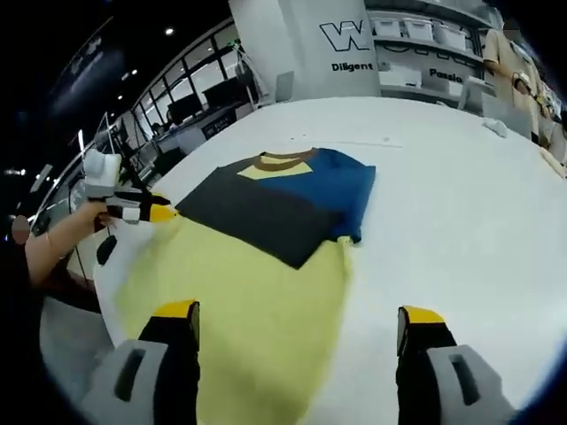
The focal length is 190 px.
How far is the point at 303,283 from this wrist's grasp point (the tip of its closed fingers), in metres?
0.047

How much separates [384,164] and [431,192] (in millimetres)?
99

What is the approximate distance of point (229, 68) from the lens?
2.493 meters

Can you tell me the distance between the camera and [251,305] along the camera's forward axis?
17.0 centimetres

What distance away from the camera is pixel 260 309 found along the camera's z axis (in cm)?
16.4

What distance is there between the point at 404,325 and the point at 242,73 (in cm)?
277.1

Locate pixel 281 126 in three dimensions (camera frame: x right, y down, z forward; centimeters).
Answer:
(-4.0, -31.5, 55.9)

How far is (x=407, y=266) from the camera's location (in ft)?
0.515

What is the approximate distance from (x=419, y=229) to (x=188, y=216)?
35.8 cm

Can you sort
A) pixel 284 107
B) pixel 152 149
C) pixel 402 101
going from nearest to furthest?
1. pixel 402 101
2. pixel 284 107
3. pixel 152 149

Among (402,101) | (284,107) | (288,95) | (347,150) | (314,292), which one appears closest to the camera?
(314,292)

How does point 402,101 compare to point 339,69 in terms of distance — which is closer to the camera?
point 402,101

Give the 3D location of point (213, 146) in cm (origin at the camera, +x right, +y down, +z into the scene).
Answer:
(-29.3, -27.7, 60.6)

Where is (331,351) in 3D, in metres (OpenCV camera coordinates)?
(0.031, 0.106, 0.123)

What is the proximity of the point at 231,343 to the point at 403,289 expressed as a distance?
0.169m

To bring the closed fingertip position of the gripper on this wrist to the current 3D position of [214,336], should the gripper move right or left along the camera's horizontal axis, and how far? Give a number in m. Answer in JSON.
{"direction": "left", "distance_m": 0.090}

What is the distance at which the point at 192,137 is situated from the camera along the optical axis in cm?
182.0

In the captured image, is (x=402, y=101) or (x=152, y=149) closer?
(x=402, y=101)

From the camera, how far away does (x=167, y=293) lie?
0.650 feet

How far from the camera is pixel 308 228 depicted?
21.7cm

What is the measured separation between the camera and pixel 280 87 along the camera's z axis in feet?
5.932

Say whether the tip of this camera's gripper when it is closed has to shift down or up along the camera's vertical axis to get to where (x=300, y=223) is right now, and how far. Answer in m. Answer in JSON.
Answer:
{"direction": "up", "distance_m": 0.053}

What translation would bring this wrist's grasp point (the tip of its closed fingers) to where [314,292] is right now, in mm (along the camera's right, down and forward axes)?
(8, 11, 37)

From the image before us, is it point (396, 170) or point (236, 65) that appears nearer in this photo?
point (396, 170)

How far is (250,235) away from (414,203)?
8.65 inches

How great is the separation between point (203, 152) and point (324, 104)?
0.549m

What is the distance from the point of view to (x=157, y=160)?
2.113 m
